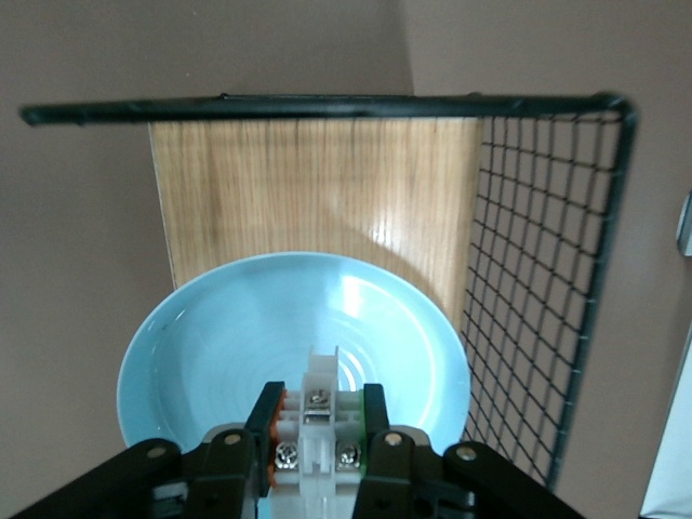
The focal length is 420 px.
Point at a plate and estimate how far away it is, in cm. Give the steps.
Position in the image: (241, 329)
Edges: (127, 351), (464, 352)
Apparent size = sqrt((464 - 127)^2 + (352 - 351)^2) = 337 px
Physical size: about 16.5 cm
Depth = focal length * physical size / apparent size = 420 * 16.5 / 337 = 20.6 cm
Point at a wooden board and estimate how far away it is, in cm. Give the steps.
Position in the image: (378, 191)
Edges: (160, 199), (469, 224)
Apparent size = sqrt((469 - 160)^2 + (224 - 199)^2) = 310 px
Physical size: about 15.0 cm
Depth = focal length * physical size / apparent size = 420 * 15.0 / 310 = 20.3 cm
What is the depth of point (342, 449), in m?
0.123
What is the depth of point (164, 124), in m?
0.182
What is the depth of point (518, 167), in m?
0.346
